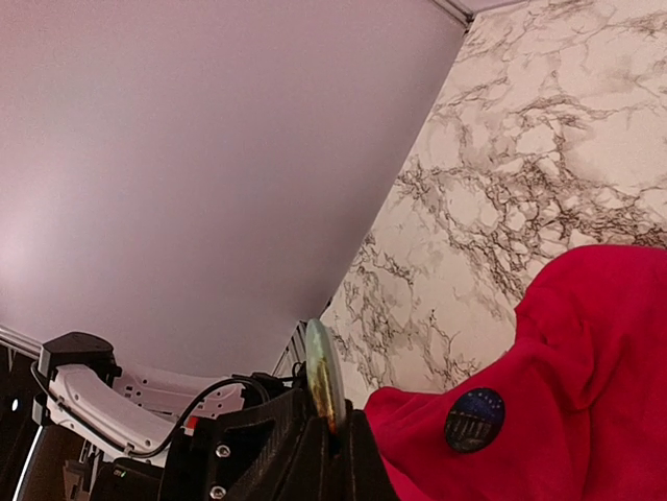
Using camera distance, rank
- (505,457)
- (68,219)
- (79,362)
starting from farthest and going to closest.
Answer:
(68,219) → (79,362) → (505,457)

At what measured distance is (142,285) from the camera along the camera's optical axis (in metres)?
0.652

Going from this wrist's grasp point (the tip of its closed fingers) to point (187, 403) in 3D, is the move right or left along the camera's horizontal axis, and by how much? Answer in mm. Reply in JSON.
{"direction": "left", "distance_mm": 183}

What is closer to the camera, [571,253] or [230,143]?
[571,253]

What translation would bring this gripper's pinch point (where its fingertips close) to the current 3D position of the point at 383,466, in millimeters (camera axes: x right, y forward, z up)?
(11, -27, 5)

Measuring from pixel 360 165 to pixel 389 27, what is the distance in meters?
0.277

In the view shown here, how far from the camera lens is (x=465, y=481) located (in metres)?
0.172

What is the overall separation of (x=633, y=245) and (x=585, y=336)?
7.8 centimetres

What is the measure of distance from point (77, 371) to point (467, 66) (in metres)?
0.684

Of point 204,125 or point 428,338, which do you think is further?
point 204,125

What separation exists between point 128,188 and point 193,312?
0.282 m

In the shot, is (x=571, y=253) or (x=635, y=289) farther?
(x=571, y=253)

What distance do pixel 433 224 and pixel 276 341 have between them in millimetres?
460

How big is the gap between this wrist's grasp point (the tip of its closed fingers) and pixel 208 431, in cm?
9.2

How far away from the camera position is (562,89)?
32.1 cm

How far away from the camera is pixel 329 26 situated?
56.2cm

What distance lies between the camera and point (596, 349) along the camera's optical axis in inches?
7.99

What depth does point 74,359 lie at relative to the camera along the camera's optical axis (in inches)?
12.17

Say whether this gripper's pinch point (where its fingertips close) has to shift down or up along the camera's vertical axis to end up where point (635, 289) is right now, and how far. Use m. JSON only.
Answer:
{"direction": "up", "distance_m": 0.023}

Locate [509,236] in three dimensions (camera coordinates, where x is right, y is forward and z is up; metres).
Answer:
(0.194, 0.346, 0.012)

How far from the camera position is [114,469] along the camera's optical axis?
0.178 m

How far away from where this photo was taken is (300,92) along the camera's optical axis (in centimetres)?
59.4

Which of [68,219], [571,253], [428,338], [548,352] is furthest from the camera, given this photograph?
[68,219]

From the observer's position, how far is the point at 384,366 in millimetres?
459

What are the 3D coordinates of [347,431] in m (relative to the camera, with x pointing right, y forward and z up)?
(0.005, 0.080, -0.044)

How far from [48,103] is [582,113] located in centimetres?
79.8

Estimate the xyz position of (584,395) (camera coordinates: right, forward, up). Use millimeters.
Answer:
(181, 192, -103)
